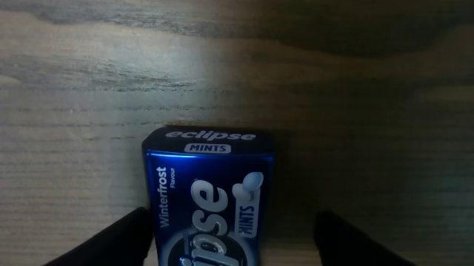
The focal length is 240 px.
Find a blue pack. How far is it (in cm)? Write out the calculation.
Position in the image: (209, 162)
Edges: (149, 195), (266, 195)
Size in the image = 266 - 149 = 117 px
Physical size: about 3.5 cm
Distance = focal length * physical size / size in the image = 240 * 3.5 / 117 = 7.2 cm
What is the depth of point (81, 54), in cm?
7.9
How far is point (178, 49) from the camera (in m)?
0.08
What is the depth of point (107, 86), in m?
0.08
